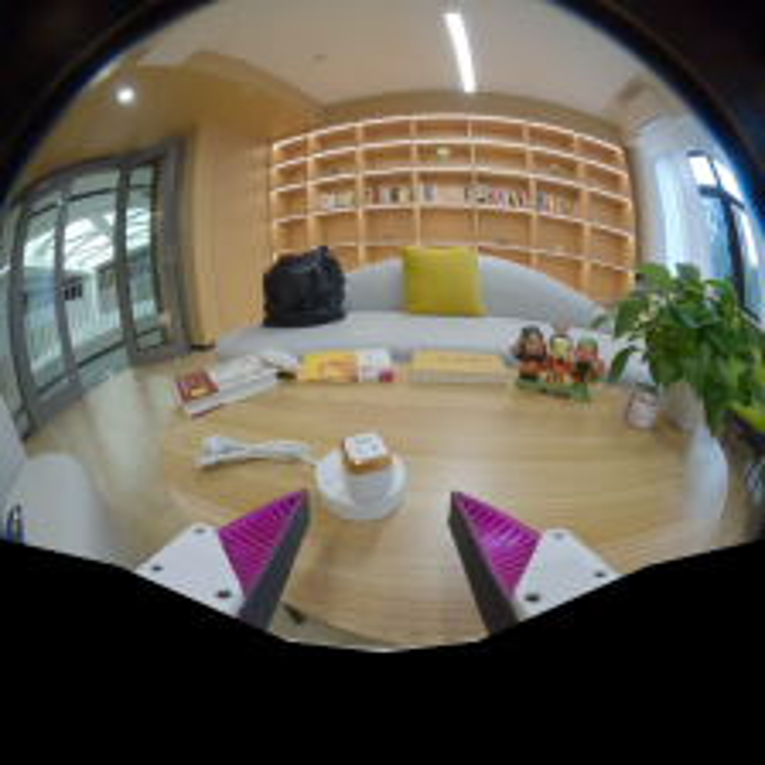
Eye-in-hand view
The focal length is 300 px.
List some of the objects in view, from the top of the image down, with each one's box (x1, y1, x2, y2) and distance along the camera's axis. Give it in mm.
1. wooden bookshelf: [270, 113, 635, 301], 2129 mm
2. yellow pillow: [400, 246, 485, 318], 1371 mm
3. black backpack: [263, 246, 345, 328], 1141 mm
4. light gray sofa: [215, 256, 649, 386], 1403 mm
5. colorful figurine: [543, 324, 574, 386], 519 mm
6. colorful figurine: [512, 324, 546, 382], 540 mm
7. colorful figurine: [574, 338, 604, 400], 488 mm
8. yellow book: [297, 348, 393, 382], 656 mm
9. yellow book: [410, 352, 509, 382], 609 mm
10. red and white book: [174, 355, 280, 417], 553 mm
11. white coiled cable: [198, 434, 318, 468], 354 mm
12. white round power strip: [318, 451, 406, 523], 296 mm

